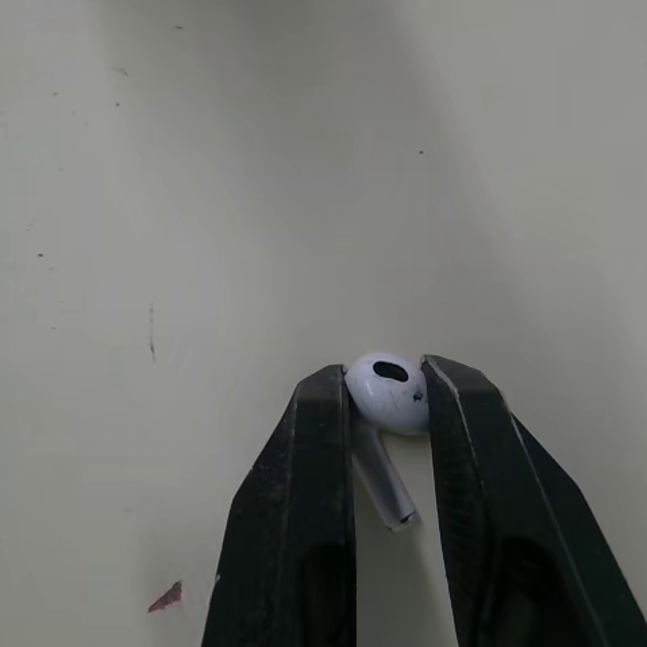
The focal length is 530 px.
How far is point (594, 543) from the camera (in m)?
0.060
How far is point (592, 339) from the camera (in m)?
0.110
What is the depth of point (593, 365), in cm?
10.8
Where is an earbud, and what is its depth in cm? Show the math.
Position in the image: (386, 385)
Endpoints: (383, 352), (399, 530)
Size in pixels = √((399 - 383)² + (530 - 352)²) = 179 px
Actual size ≈ 3.2 cm
Depth = focal length · actual size / size in pixels = 530 · 3.2 / 179 = 9.5 cm
